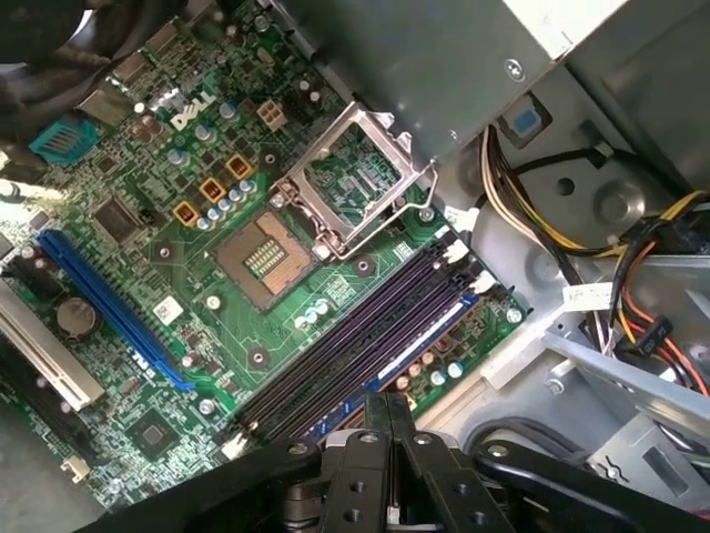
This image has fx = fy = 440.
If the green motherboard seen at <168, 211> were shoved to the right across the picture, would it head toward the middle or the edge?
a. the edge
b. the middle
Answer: b.
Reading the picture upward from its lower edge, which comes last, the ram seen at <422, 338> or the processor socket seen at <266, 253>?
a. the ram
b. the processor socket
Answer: b.
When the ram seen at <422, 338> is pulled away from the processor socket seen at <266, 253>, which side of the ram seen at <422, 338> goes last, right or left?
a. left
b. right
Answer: a.
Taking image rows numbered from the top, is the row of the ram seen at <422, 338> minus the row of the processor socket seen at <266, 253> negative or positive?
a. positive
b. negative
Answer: a.
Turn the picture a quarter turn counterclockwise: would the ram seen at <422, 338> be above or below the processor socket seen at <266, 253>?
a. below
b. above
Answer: b.
